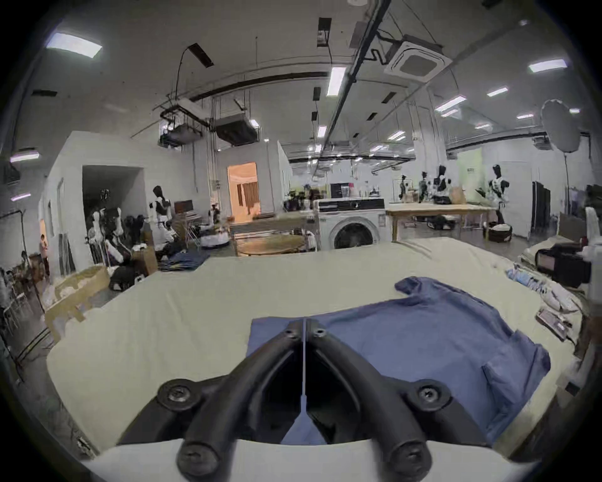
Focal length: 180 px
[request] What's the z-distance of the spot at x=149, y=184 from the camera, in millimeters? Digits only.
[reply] 3481
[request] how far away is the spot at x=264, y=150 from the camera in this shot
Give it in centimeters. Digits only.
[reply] 582.2
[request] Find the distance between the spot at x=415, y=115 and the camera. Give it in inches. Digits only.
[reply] 185.5
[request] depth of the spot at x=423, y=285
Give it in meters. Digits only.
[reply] 0.455
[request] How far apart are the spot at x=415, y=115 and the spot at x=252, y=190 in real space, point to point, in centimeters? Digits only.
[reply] 706.7
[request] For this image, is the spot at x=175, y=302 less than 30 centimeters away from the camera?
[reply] No.
